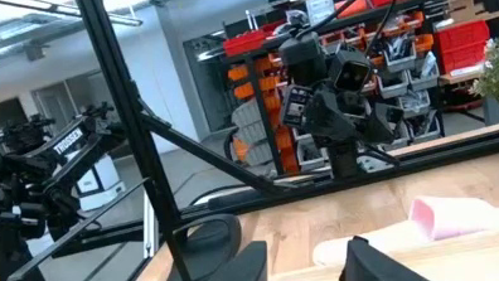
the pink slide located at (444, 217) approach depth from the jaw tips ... 291 mm
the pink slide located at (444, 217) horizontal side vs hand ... Right
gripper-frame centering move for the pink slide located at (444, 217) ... 176 mm to the right, then 122 mm down
